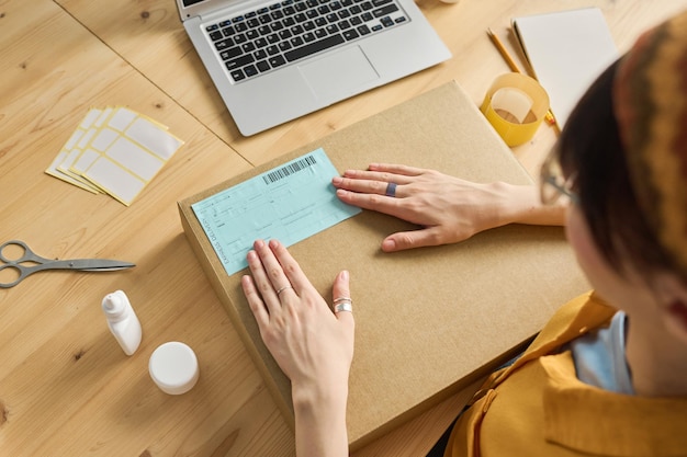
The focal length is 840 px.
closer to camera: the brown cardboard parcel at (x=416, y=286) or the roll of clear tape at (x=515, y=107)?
The brown cardboard parcel.
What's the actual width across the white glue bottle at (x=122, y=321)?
Around 3.4 centimeters.
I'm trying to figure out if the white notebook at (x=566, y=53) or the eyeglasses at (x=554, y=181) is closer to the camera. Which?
The eyeglasses.
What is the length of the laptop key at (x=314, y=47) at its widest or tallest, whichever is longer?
Around 8.8 centimeters.
